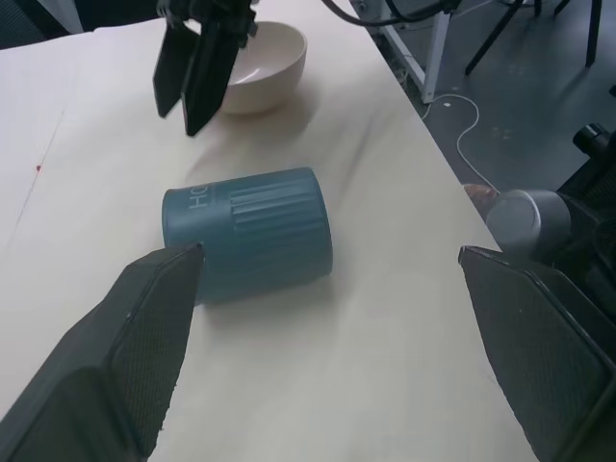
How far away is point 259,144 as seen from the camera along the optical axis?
352mm

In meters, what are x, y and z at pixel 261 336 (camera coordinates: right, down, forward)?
(-0.028, 0.063, 0.230)

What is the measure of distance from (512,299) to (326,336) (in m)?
0.159

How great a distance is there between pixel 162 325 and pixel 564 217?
0.425 metres

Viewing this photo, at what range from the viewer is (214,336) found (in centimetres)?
23.4

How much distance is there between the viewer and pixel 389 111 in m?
0.365

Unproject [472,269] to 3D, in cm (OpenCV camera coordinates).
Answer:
(4.1, 0.9, 9.6)

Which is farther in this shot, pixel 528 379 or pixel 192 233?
pixel 192 233

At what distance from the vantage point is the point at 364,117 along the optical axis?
362 millimetres

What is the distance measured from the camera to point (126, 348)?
0.194 ft

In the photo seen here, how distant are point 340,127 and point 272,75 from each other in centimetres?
7.7

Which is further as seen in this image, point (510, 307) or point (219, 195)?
point (219, 195)

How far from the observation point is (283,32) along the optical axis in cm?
38.9

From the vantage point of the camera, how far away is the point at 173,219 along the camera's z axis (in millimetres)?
213

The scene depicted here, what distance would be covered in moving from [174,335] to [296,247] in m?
0.140

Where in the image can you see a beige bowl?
(258, 65)

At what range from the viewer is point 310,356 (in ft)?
0.719

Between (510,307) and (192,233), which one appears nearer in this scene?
(510,307)
